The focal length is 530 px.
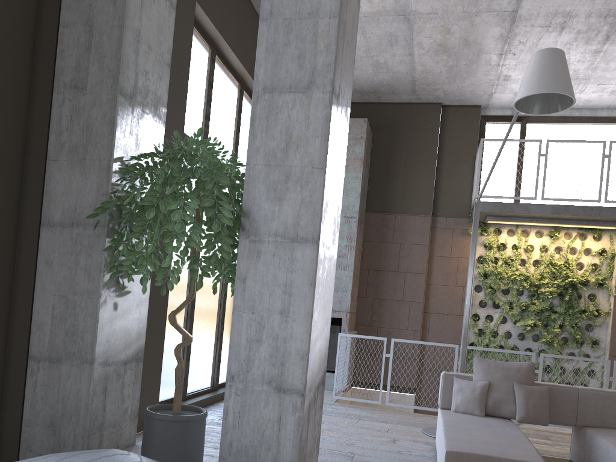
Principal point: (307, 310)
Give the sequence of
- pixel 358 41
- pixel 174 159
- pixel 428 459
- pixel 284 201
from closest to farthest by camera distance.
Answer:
pixel 284 201 < pixel 174 159 < pixel 428 459 < pixel 358 41

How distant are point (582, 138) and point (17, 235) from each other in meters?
9.07

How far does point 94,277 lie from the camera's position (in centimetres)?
277

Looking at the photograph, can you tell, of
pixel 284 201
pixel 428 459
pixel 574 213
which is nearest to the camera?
pixel 284 201

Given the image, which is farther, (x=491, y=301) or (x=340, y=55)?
(x=491, y=301)

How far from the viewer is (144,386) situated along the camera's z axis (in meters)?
4.97

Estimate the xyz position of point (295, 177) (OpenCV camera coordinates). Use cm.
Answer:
(-6, -64, 254)

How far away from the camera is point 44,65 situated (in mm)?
2875

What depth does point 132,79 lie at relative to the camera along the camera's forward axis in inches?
113

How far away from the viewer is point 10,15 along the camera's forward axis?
271 centimetres

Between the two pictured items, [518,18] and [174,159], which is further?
[518,18]

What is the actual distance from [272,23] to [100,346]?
1.87 metres

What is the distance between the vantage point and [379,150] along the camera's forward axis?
9.44m

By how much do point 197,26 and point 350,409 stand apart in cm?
498

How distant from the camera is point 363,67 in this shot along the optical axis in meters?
8.18

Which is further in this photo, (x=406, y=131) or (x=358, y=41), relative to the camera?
(x=406, y=131)

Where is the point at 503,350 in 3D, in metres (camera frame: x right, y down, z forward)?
(2.61, 0.53, 7.03)

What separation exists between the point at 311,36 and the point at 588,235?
7.89 m

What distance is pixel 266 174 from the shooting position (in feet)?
8.45

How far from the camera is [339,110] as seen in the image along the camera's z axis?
2.70 meters

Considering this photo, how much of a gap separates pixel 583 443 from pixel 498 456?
181 cm

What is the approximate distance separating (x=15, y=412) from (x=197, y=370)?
12.3ft

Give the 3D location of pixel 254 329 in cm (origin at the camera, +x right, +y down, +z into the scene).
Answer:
(-26, 9, 257)
